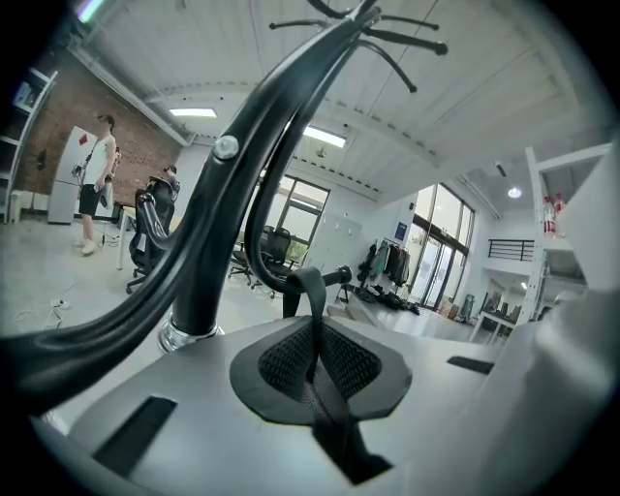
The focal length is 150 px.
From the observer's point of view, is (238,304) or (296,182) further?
(296,182)

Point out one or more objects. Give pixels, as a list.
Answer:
- person (98, 175)
- pole (208, 263)

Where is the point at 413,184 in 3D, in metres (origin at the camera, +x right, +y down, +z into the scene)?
(1.827, -1.125, 2.242)

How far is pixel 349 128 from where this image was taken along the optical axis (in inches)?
70.35

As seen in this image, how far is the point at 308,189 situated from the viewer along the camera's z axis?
11.957 ft

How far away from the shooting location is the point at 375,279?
126.83 inches

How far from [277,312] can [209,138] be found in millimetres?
4712

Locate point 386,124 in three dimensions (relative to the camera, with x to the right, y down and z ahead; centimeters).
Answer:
(96.8, -161.8, 148.0)

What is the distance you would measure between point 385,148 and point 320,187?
6.515 feet

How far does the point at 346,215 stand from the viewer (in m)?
3.178

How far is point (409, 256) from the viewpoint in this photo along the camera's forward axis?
3.125m

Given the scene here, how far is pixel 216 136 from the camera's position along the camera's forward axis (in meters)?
2.859

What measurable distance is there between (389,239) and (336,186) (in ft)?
6.330

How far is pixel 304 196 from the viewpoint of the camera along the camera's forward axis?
364.5cm

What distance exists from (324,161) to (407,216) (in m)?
2.651

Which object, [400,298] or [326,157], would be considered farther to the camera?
[400,298]

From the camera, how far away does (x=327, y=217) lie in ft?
9.844

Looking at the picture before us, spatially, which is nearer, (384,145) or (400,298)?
(384,145)
